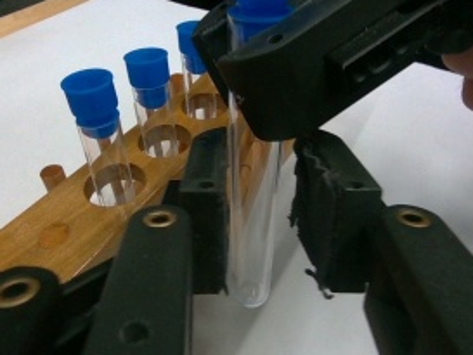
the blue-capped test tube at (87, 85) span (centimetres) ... 4.8
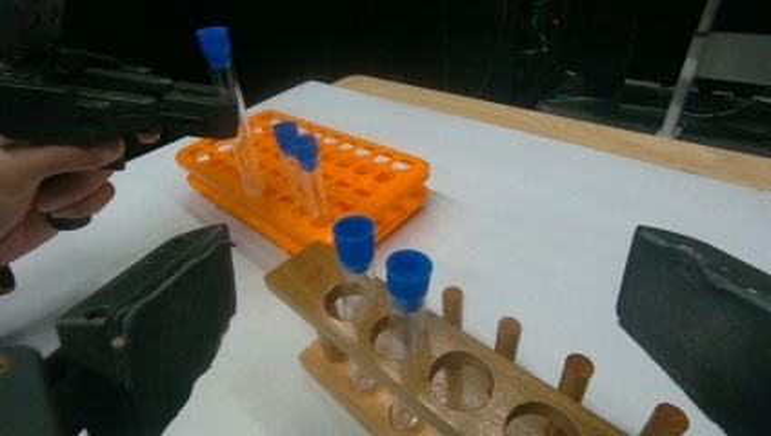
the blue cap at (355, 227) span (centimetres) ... 2.2
